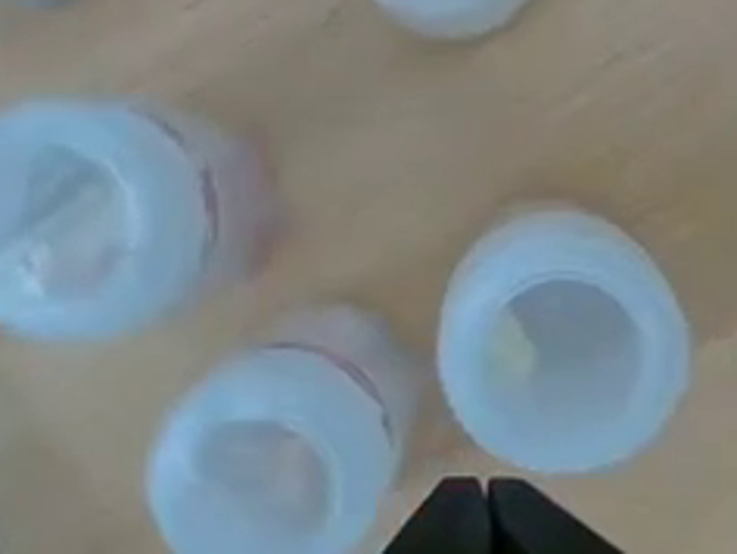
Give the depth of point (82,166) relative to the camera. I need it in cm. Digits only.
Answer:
13.2
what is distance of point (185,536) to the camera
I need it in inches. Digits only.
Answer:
5.3
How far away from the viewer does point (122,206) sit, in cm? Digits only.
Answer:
13.2
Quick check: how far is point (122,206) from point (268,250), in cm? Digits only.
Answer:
6.0
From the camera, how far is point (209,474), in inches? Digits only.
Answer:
5.4
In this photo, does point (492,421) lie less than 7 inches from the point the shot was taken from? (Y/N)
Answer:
Y
